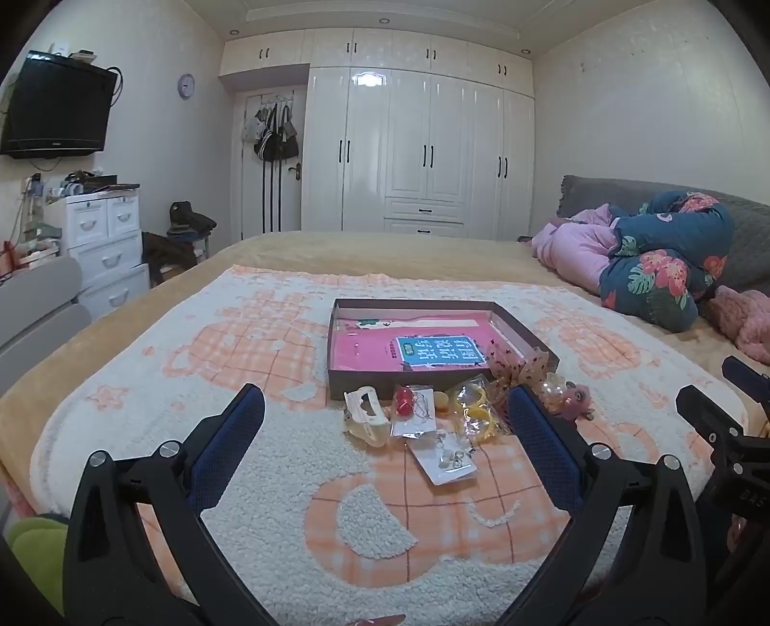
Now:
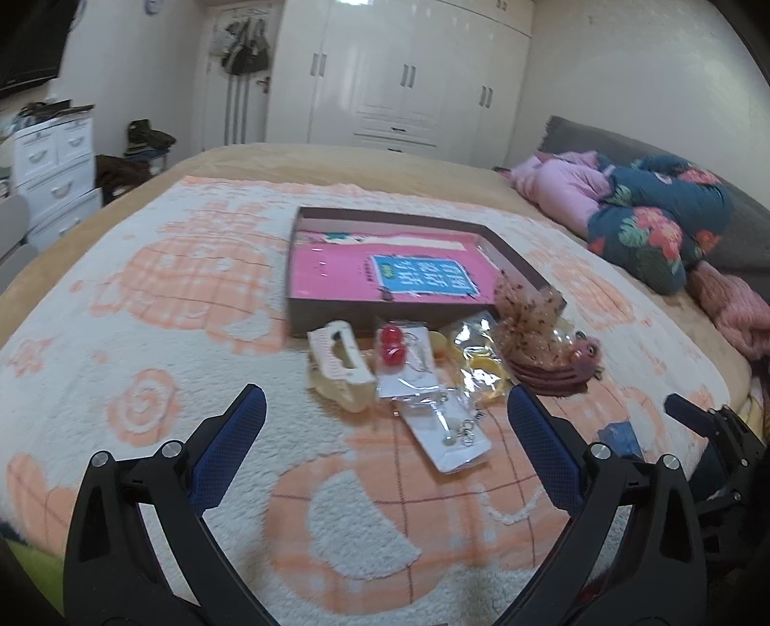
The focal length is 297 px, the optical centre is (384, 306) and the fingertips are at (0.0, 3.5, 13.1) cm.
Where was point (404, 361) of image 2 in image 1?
[413, 412]
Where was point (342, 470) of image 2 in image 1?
[365, 483]
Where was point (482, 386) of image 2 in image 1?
[475, 430]
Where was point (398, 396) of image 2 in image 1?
[406, 434]
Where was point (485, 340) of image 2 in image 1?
[479, 395]
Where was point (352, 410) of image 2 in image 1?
[374, 445]
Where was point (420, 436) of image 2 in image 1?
[422, 462]
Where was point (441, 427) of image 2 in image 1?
[438, 456]
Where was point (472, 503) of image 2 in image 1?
[461, 510]
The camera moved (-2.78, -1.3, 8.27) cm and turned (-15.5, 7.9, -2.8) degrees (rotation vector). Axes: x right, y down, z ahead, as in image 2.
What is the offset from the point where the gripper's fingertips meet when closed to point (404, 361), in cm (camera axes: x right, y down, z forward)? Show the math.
Same point in image 1: (413, 412)
Lens distortion: small
Without the rotation = (413, 412) rotated by (15.5, -7.9, 2.8) degrees = (368, 327)
Disparity in x = 368 − 404 = -36 px
Pixels from centre = 368 − 384 = -16 px
Depth = (focal length × move right − pixels from centre × move ahead) ÷ disparity = (297 × (-2.78) − (-16) × 8.27) ÷ (-36) = (-825.66 − (-132.32)) ÷ (-36) = -693.34 ÷ (-36) = 19.3 cm
Right of the camera = (x − centre x) × depth ÷ focal length = (404 − 384) × 19.3 ÷ 297 = 1.3 cm
Down from the camera = (y − centre y) × depth ÷ focal length = (361 − 306) × 19.3 ÷ 297 = 3.6 cm
From the fingertips = (right, down, depth) − fingertips = (1.3, 3.6, 19.3) − (0.0, 3.5, 13.1) = (1.3, 0.1, 6.2) cm
Between the fingers? no
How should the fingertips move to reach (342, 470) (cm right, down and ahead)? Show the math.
Same point in image 1: (365, 483)
Lens distortion: too large to triangulate
Estimated depth ≈ 14.9 cm
Right of the camera ≈ -2.4 cm
Down from the camera ≈ 9.3 cm
From the fingertips = (right, down, depth) − fingertips = (-2.4, 9.3, 14.9) − (0.0, 3.5, 13.1) = (-2.4, 5.8, 1.8) cm
Between the fingers? no
